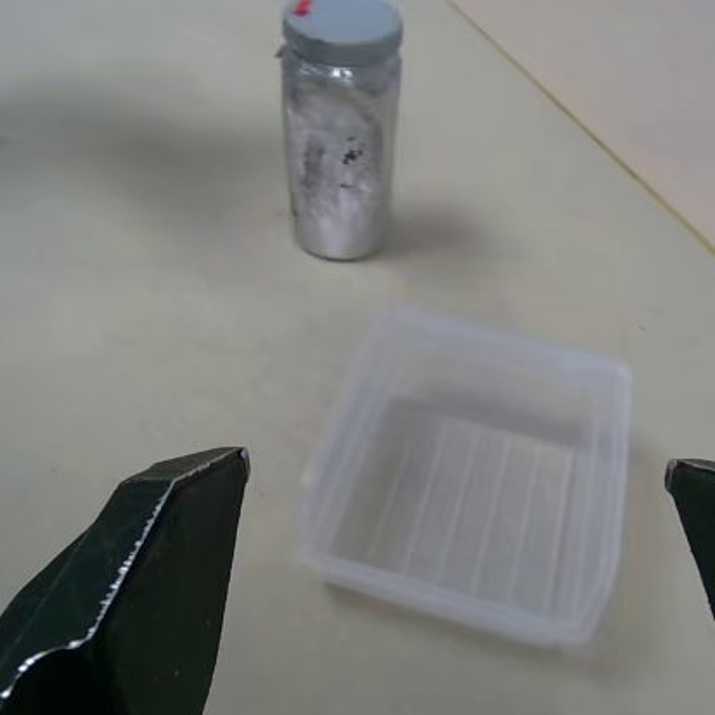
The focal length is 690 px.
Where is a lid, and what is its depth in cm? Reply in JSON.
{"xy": [331, 32], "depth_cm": 27.8}
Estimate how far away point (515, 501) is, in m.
0.278
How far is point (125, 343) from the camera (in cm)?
31.8
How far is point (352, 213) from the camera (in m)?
0.342
